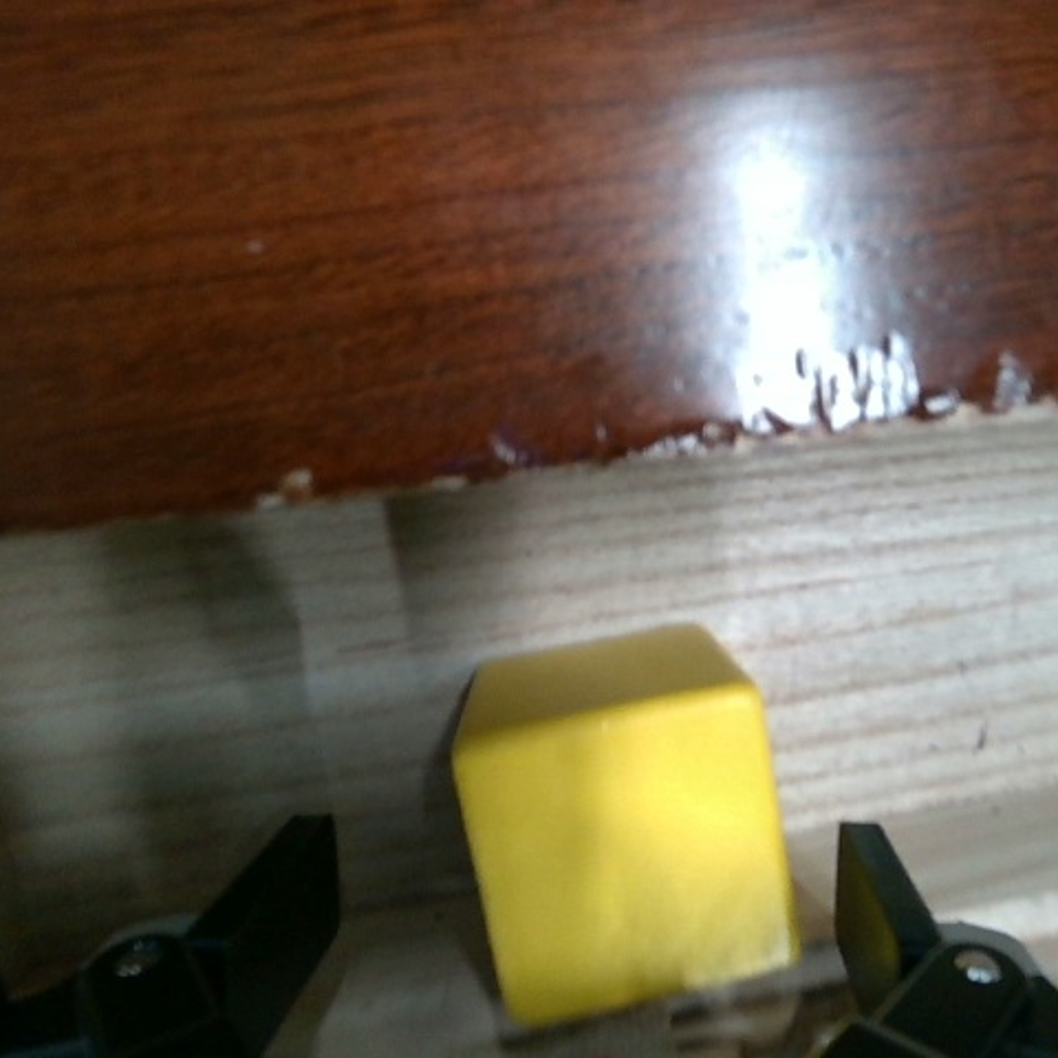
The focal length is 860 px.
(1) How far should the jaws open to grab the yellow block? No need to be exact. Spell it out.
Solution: Forty-nine millimetres.
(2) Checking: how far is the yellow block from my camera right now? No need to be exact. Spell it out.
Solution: One hundred thirty-three millimetres.
